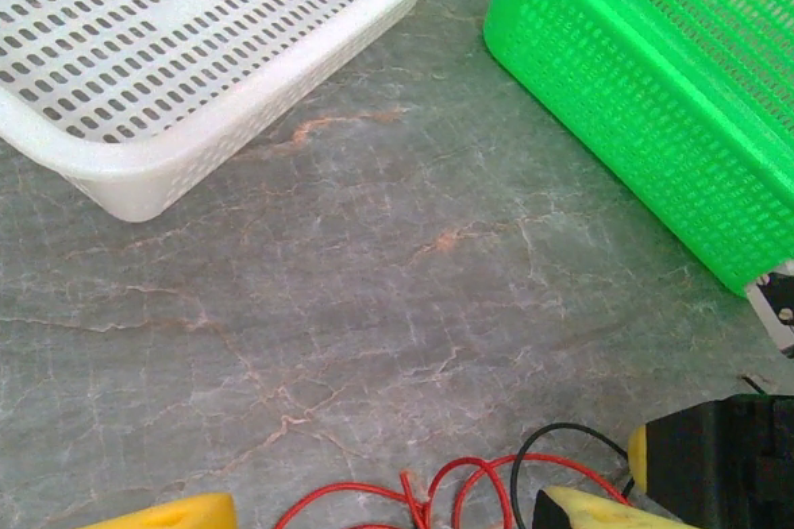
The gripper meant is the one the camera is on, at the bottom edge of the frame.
### In this wrist-cam shot, is the green basket at (683, 89) right of the fingers? Reply YES or NO.
YES.

### What's the depth to the white basket at (128, 93)?
The depth is 12 inches.

### Which direction and how far sideways to align the fingertips with the white basket at (128, 93)?
Just about 6 inches left.

### Still short of the green basket at (683, 89) after the jaws advance 24 inches straight ahead? Reply YES or NO.
NO.

